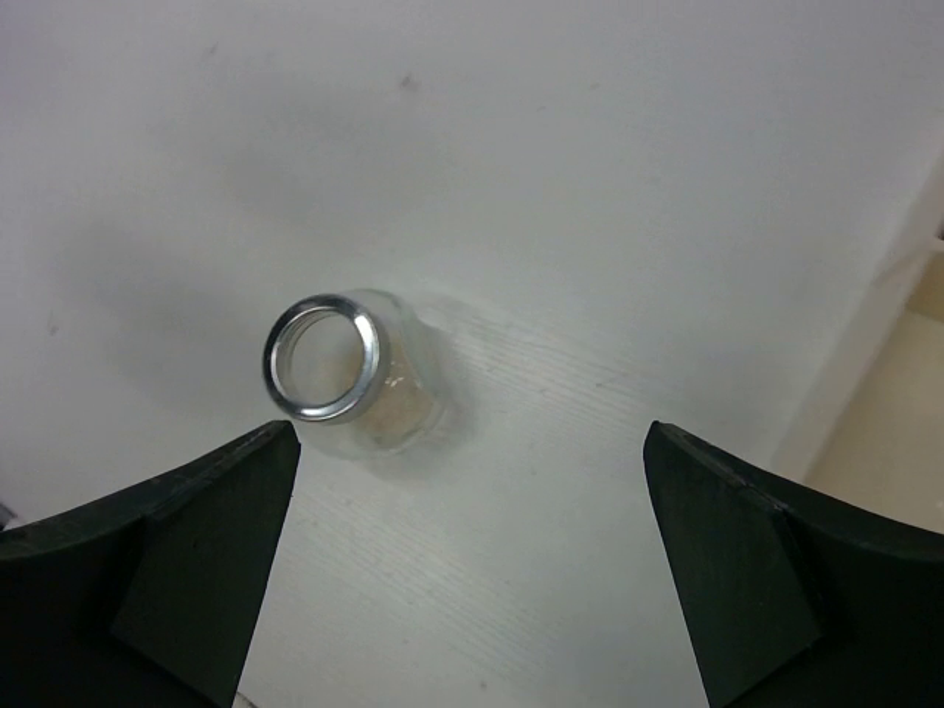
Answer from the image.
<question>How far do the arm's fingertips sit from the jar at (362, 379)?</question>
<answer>15.5 cm</answer>
